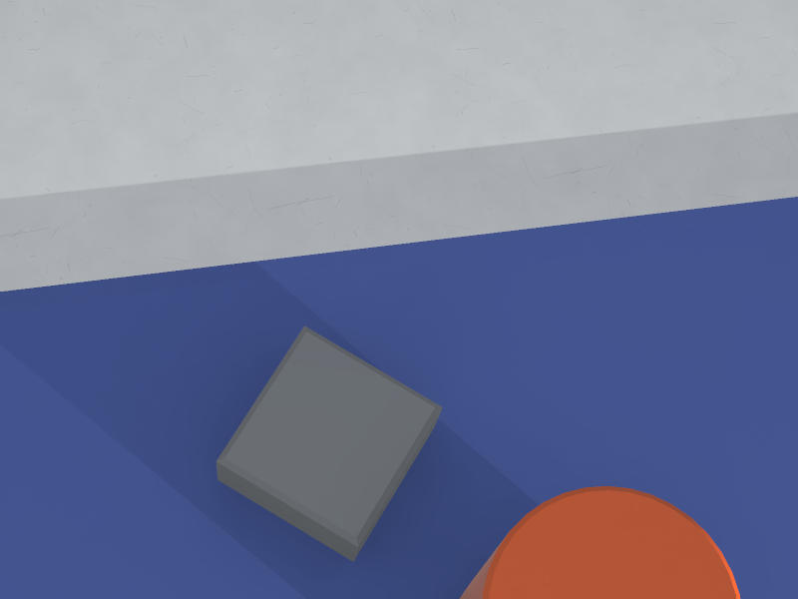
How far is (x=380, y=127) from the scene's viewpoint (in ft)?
6.774

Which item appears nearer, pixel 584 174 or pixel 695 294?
pixel 695 294

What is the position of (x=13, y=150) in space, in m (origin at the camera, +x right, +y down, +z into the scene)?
(-0.479, -0.185, 2.010)

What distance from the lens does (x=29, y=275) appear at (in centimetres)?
195.8

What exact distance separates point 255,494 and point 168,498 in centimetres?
2.1

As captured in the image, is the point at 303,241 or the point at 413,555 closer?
the point at 413,555

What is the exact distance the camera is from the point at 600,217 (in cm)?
205.0

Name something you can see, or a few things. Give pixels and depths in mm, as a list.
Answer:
- block [327, 442]: 334 mm

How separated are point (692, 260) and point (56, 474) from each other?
15.2cm

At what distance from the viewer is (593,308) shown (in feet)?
1.212

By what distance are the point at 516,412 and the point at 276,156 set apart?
1701 millimetres

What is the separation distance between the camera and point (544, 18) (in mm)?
2138

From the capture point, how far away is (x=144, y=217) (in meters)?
1.996

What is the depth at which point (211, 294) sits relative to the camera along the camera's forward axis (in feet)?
1.190

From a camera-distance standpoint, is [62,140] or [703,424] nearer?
[703,424]

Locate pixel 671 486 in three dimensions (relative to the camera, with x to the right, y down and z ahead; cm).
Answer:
(6.0, 4.1, 35.7)

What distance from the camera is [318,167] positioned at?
2.039m

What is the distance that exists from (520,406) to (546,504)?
0.070 metres
